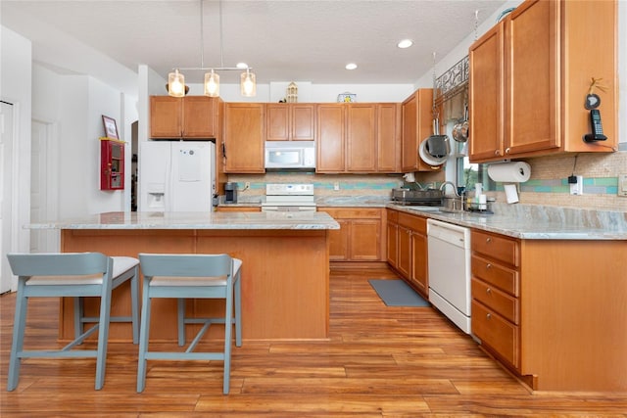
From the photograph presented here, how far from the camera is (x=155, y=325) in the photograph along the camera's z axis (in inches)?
92.3

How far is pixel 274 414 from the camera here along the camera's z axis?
1.62 meters

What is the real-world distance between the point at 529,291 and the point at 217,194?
3705 millimetres

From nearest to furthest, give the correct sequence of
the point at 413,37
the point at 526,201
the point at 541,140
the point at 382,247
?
the point at 541,140 → the point at 526,201 → the point at 413,37 → the point at 382,247

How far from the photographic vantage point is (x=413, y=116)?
434 centimetres

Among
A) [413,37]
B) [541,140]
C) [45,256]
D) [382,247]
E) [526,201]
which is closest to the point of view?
[45,256]

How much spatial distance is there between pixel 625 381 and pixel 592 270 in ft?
2.00

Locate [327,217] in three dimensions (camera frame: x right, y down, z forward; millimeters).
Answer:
(98, 61, 2391)

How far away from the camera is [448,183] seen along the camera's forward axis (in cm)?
396

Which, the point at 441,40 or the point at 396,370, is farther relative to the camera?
the point at 441,40

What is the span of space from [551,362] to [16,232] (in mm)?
4713

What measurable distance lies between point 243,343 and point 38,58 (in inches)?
174

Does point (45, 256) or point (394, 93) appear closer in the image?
point (45, 256)

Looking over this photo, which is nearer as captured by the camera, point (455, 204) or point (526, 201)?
point (526, 201)

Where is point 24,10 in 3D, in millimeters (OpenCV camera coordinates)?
(-2597, -1784, 3104)

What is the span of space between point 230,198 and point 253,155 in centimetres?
69

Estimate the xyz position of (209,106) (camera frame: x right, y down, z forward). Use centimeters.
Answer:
(-138, -136, 458)

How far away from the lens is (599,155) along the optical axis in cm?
203

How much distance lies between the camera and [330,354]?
2.19 meters

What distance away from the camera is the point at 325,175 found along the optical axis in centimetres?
514

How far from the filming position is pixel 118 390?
1.80 m

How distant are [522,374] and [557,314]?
0.36 metres

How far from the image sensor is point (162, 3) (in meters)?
2.99
